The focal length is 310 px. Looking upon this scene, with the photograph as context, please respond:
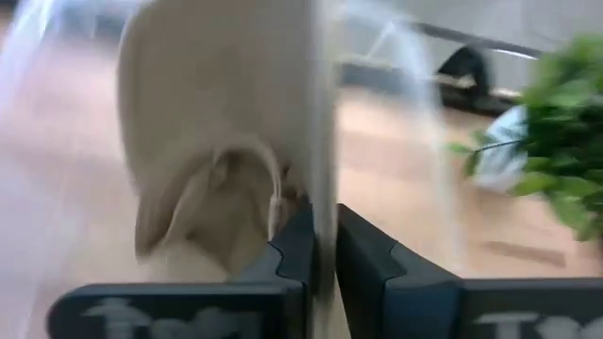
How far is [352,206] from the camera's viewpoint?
11.17 inches

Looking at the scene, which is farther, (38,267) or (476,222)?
(476,222)

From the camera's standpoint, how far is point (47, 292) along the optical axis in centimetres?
22.6

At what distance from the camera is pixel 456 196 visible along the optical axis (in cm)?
30.3

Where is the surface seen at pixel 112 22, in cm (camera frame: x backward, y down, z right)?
(-31.7, -15.5, -19.6)

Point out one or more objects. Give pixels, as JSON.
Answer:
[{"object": "tan hat", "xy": [324, 161]}]

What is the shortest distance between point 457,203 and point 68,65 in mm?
403

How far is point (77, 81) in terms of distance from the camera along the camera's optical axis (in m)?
0.289

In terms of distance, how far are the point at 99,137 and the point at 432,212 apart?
1.036 ft

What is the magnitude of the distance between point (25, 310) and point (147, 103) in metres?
0.202

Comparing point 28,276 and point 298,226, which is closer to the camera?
point 298,226

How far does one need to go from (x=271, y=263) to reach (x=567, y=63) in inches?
10.29

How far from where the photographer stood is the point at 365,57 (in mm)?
344

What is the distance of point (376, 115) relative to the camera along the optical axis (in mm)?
322

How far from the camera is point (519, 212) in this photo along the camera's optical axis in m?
0.306

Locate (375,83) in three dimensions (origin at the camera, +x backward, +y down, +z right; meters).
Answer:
(-0.336, -0.096, 0.082)

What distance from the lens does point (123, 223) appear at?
25.0 cm
